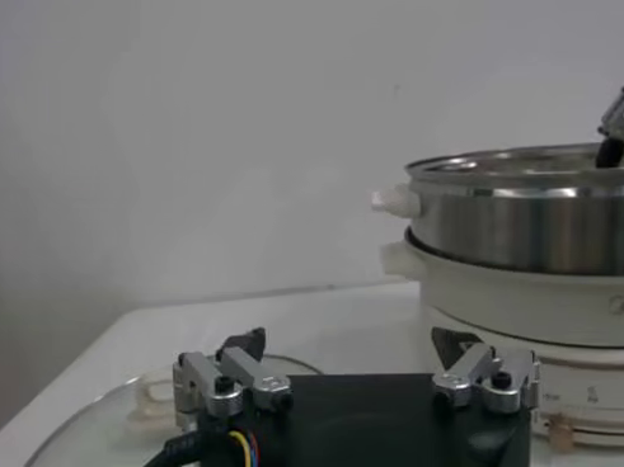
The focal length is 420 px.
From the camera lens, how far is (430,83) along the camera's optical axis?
64.6cm

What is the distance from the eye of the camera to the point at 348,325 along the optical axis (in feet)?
1.905

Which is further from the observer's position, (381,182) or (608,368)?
(381,182)

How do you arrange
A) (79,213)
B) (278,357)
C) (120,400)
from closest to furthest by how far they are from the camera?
(120,400), (278,357), (79,213)

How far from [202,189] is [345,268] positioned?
271 mm

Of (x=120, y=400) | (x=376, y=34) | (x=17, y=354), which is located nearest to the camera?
(x=120, y=400)

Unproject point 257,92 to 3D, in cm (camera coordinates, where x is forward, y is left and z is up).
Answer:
(65.2, 8.3, 21.8)

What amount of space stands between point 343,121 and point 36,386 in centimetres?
73.3

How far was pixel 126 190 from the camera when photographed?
69.1 centimetres

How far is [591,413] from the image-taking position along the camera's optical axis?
296 mm

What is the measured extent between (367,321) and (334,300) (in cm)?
10.2

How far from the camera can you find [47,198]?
69.5 cm

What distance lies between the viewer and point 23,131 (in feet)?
2.195

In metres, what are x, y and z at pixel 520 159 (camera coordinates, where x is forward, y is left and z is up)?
(0.508, -0.257, 0.091)

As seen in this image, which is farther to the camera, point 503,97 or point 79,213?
point 79,213

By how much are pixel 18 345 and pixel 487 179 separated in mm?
833

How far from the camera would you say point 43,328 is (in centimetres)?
75.1

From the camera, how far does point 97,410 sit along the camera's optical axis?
1.445ft

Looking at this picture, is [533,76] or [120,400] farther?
[533,76]

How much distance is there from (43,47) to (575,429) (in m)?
0.808

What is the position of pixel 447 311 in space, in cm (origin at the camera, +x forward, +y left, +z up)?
(36.8, -12.1, -6.9)

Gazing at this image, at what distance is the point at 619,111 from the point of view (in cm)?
43.2

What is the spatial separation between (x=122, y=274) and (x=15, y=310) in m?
0.205
